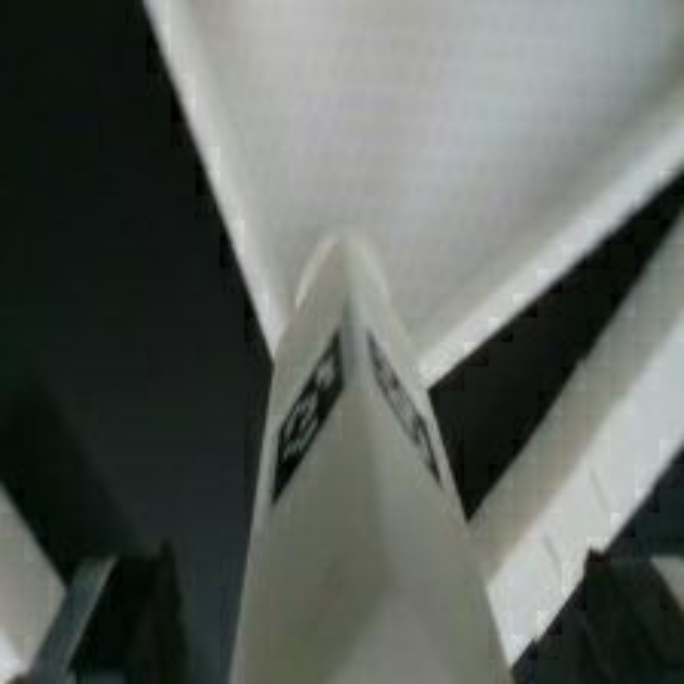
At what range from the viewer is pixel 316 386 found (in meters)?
0.090

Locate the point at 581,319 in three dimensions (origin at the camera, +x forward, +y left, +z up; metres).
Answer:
(0.192, -0.093, 0.004)

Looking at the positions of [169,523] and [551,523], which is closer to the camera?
[551,523]

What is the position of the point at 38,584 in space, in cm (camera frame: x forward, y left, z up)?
(20.5, 13.1, -5.9)

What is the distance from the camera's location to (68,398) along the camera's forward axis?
203 mm

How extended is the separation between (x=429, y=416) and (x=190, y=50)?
0.106 metres

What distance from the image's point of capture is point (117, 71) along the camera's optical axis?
184 mm

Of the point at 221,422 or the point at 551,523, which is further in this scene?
the point at 221,422

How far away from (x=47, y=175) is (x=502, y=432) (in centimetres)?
19.1

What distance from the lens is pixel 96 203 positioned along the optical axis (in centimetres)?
19.2

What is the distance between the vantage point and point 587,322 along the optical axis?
7.54 inches

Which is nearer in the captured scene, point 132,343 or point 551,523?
point 551,523

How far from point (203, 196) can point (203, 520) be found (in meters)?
0.078

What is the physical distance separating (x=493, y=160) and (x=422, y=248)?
32 millimetres

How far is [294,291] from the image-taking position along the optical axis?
0.190 meters

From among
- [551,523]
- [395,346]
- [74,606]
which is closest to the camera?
[74,606]

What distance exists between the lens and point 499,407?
0.198 m

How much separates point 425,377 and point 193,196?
0.099 meters

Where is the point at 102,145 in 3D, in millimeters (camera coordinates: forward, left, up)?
(188, 95, 42)

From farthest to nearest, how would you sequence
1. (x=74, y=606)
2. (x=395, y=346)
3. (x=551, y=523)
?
(x=551, y=523), (x=395, y=346), (x=74, y=606)

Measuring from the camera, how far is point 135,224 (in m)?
0.192

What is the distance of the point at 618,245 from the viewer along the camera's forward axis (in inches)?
7.37

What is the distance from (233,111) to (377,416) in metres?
0.127
